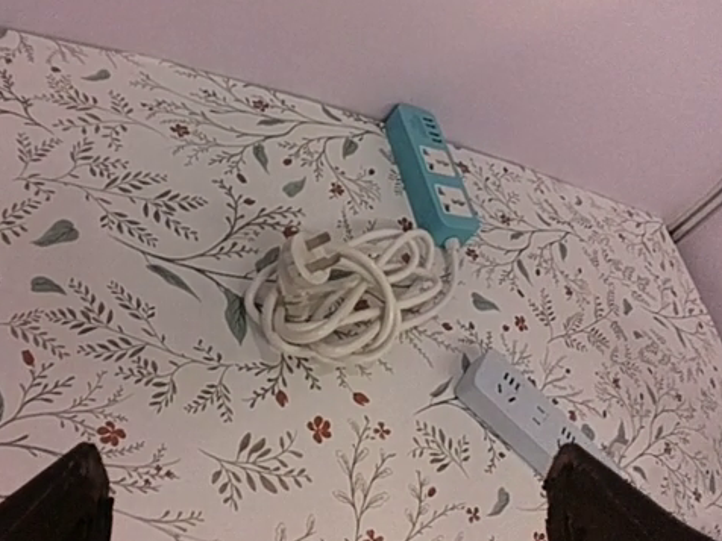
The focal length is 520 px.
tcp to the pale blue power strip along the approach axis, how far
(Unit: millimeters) 376 mm
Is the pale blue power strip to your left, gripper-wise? no
